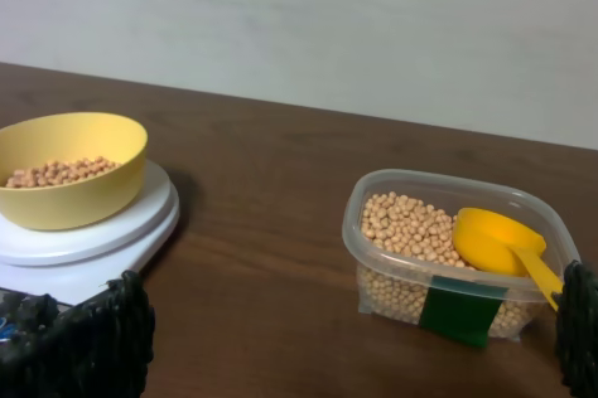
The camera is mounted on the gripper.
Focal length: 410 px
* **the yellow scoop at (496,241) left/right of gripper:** right
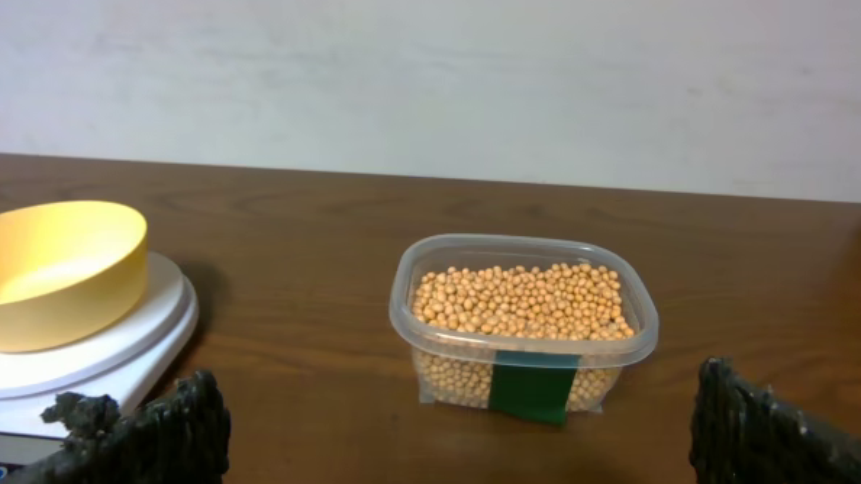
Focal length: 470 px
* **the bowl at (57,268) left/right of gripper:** left
